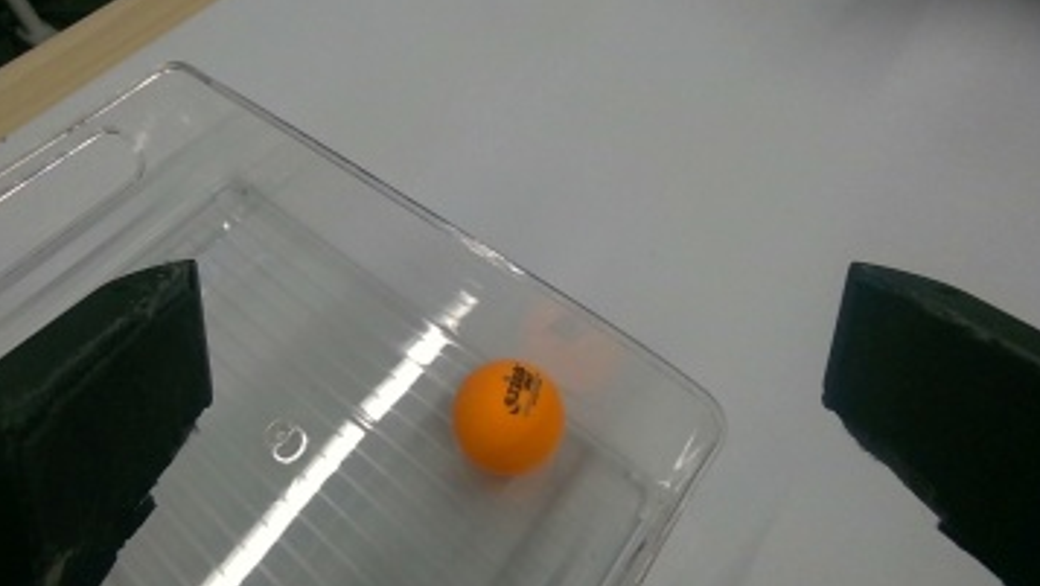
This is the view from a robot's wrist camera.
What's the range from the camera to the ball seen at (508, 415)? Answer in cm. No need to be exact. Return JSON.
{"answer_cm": 21}

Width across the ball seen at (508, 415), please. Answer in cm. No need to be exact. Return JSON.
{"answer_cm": 4}

